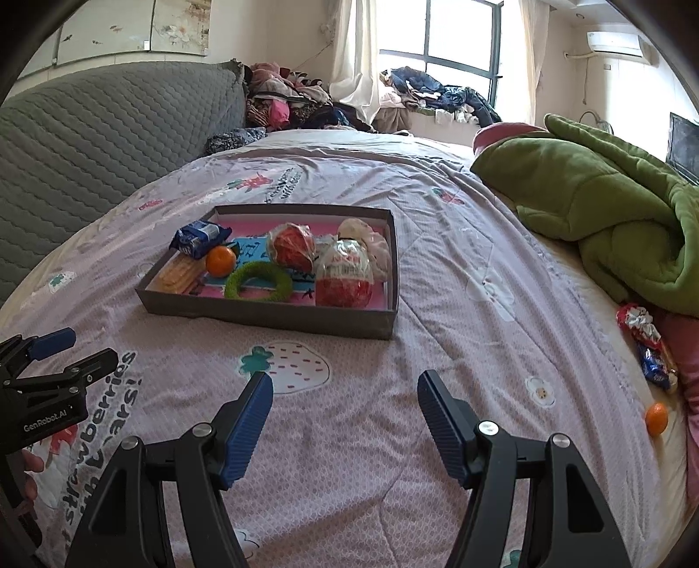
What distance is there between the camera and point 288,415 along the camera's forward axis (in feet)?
0.588

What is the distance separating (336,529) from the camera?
0.395 feet

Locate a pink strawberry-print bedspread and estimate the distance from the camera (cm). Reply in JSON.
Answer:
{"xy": [437, 306], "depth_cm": 27.9}

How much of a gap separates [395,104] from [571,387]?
2695mm

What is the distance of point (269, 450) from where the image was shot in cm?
15.8

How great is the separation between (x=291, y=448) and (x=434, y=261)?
28.8 cm

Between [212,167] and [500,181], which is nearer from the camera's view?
[500,181]

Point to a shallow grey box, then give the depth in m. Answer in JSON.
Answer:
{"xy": [262, 313], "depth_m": 0.242}

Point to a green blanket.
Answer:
(612, 210)

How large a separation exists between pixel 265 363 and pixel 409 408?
12.3 centimetres

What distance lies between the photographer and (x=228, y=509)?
0.394ft

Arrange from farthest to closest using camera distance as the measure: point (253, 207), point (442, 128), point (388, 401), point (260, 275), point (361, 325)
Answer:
point (442, 128) → point (253, 207) → point (260, 275) → point (361, 325) → point (388, 401)

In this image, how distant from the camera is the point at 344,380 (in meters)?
0.209

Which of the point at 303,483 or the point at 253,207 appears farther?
the point at 253,207

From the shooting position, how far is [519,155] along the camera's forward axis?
0.502 m

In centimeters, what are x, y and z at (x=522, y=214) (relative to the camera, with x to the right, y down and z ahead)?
(38.8, -20.1, 47.6)

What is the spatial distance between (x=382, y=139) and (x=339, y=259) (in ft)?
4.034

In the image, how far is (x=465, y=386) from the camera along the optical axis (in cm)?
20.0

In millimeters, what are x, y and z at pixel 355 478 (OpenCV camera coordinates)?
(6, 112, 148)

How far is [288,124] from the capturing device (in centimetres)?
147.0
